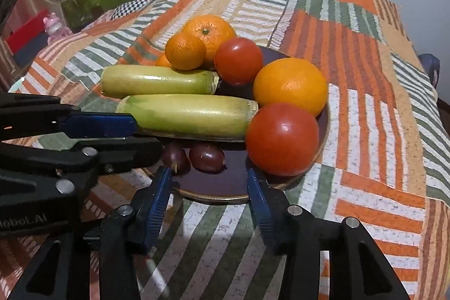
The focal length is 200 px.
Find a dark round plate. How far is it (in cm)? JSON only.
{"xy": [227, 186], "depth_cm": 13.4}
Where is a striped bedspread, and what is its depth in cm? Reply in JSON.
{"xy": [373, 140], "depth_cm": 14.3}
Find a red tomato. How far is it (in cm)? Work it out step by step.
Location: (238, 60)
Opposite edges: (218, 47), (256, 74)
Apparent size = √((256 - 218)² + (74 - 47)²) = 47 px
True size ≈ 4.1 cm
Depth = focal length × true size / apparent size = 200 × 4.1 / 47 = 17.4 cm
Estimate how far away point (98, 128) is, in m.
0.125
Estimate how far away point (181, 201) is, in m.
0.137
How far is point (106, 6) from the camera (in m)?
1.121
